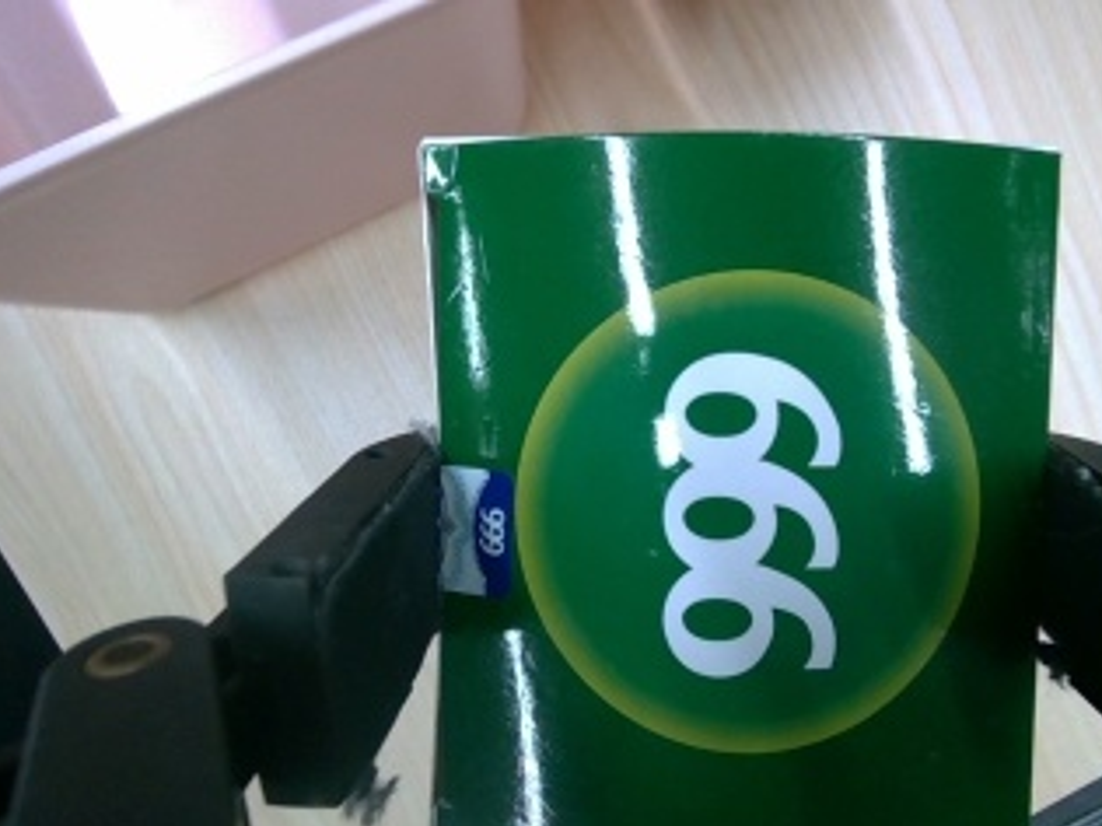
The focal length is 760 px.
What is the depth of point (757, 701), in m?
0.079
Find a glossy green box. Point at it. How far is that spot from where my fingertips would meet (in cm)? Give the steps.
Where the fingertips would meet: at (723, 463), depth ≈ 11.2 cm
Glossy green box: at (743, 306), depth ≈ 7.4 cm
Ahead = object depth − fingertip depth = 7.4 − 11.2 = -3.8 cm
Right of the fingertips ≈ -0.1 cm
Down from the fingertips ≈ -1.8 cm
Total distance = √(ahead² + right² + down²) = √((-3.8)² + (-0.1)² + (-1.8)²) = 4.2 cm
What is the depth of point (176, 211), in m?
0.167
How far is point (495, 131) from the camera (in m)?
0.234
